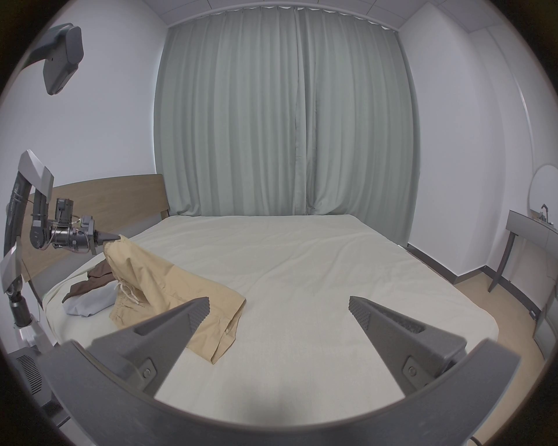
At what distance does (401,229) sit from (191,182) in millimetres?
2331

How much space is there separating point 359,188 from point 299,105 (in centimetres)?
95.3

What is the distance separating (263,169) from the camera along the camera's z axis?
134.7 cm

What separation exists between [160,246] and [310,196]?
1294 millimetres

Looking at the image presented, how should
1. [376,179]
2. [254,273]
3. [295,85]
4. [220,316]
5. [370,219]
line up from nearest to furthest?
[220,316] < [254,273] < [295,85] < [376,179] < [370,219]

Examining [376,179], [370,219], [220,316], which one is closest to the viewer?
[220,316]

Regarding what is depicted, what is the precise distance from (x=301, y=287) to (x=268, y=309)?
0.146m

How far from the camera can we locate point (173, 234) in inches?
38.54

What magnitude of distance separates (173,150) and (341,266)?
173.6 centimetres

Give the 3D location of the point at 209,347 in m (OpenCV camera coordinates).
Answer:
(-0.160, 0.286, 0.267)

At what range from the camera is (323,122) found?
1185mm

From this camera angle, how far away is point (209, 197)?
146.8 centimetres

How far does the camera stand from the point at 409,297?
38.7 cm

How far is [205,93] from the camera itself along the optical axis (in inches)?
43.31

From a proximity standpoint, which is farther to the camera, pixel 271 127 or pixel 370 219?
pixel 370 219

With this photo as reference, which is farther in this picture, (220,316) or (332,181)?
(332,181)

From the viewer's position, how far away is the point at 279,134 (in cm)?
125.1

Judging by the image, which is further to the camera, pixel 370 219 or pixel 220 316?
pixel 370 219

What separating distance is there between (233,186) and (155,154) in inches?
37.64

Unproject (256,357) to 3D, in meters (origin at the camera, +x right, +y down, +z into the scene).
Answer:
(-0.049, 0.305, 0.272)

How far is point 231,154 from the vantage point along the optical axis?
1.330 m

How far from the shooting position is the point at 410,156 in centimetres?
117.1

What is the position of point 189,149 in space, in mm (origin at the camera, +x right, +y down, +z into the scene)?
(-890, -740, 1286)
